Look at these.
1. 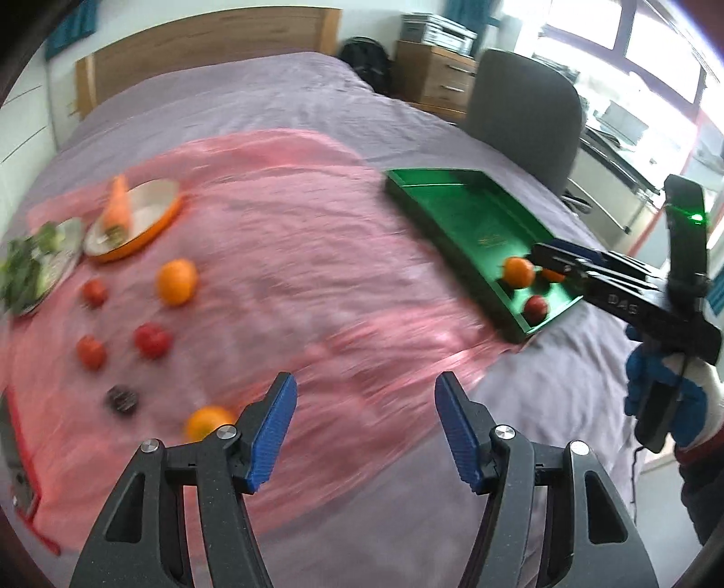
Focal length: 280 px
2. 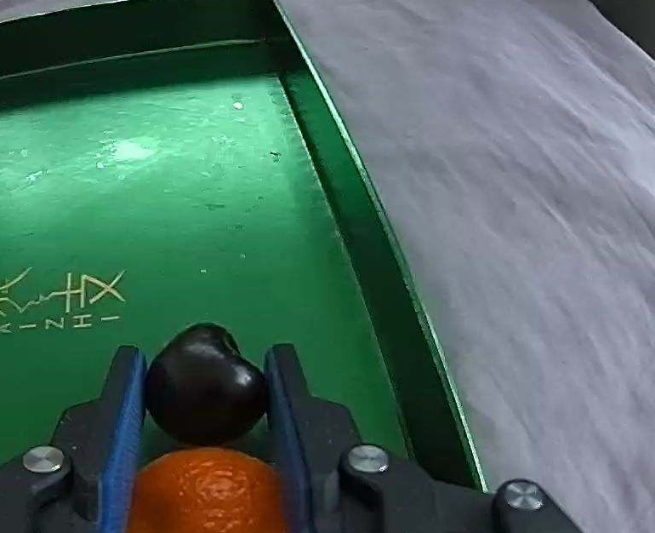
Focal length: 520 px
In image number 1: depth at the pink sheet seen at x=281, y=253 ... 264 millimeters
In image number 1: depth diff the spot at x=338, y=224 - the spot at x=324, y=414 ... 117 millimeters
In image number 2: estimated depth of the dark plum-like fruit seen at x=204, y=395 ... 111 millimeters
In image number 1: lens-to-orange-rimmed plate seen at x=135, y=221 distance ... 279 millimeters
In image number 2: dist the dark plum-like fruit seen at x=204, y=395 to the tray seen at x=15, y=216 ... 117 millimeters
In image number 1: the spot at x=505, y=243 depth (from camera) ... 363 millimeters
